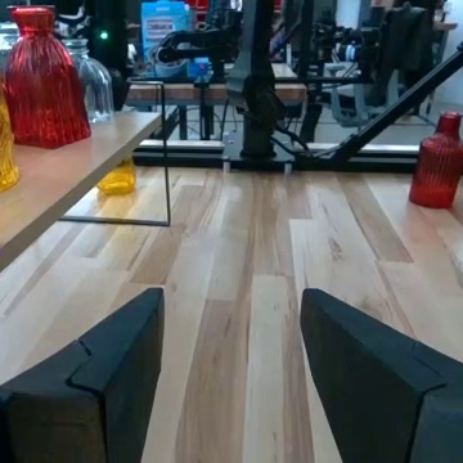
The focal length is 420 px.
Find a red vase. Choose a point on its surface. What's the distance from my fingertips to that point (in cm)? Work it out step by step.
Where the fingertips would meet: at (239, 307), depth: about 11.0 cm
Red vase: at (443, 153), depth: about 55.6 cm
Ahead = object depth - fingertip depth = 55.6 - 11.0 = 44.6 cm
Right of the fingertips: about 31.5 cm
Down from the fingertips: about -12.8 cm
Straight-line distance = sqrt(ahead^2 + right^2 + down^2) = sqrt(44.6^2 + 31.5^2 + (-12.8)^2) = 56.1 cm
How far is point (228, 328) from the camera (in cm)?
36.7
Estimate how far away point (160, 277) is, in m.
0.44
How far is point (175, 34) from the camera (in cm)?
174.4
